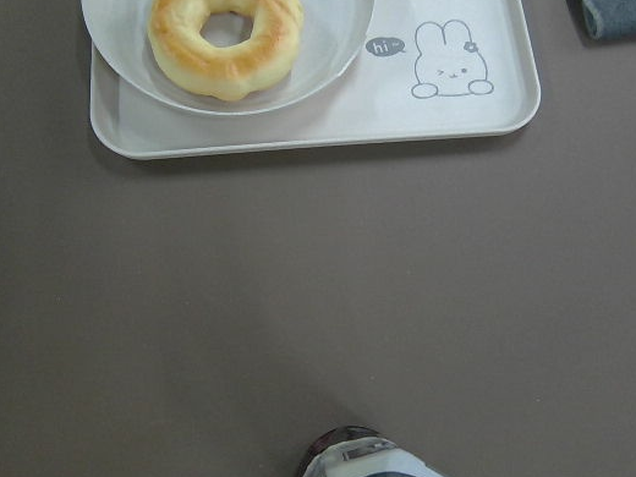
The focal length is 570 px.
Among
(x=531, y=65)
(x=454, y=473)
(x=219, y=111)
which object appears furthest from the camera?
(x=531, y=65)

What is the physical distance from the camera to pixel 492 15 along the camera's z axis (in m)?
0.421

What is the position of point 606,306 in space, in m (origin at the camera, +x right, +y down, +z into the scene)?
(0.188, 0.044, 0.363)

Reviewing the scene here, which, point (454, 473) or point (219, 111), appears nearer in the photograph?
point (454, 473)

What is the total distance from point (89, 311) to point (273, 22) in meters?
0.218

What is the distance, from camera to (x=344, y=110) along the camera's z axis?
1.298ft

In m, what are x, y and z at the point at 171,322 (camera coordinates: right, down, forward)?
(-0.089, 0.051, 0.355)

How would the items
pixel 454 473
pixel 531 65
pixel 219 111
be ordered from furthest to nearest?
pixel 531 65
pixel 219 111
pixel 454 473

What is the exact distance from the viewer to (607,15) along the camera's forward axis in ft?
1.340

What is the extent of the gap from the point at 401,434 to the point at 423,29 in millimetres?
284

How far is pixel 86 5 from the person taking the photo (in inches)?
15.14

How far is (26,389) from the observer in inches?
13.50

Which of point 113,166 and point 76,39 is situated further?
point 76,39

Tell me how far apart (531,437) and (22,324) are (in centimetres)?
31.5

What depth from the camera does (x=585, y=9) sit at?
1.366 feet

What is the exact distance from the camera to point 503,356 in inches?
13.88

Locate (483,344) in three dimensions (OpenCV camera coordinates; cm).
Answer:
(10.4, 6.7, 35.5)

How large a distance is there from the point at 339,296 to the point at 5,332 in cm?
20.2

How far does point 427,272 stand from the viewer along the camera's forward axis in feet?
1.203

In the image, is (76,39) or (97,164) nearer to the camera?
(97,164)

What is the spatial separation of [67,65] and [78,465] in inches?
10.33

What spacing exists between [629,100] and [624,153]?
0.143 ft

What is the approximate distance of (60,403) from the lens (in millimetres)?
341
